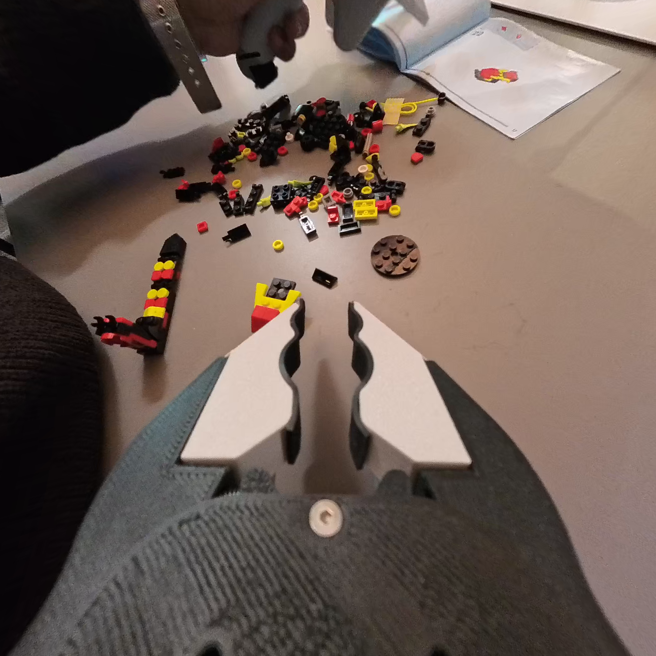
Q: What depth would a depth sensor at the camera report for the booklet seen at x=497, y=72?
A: 9.2 inches
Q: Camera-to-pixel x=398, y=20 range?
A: 9.7 inches
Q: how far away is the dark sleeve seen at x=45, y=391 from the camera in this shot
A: 5.8 inches
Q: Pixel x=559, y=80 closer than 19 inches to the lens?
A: Yes
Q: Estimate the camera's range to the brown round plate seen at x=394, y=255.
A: 7.3 inches
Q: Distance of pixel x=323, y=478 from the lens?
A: 5.7 inches
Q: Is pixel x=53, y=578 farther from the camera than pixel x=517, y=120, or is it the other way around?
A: Pixel x=517, y=120
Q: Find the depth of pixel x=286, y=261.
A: 8.0 inches
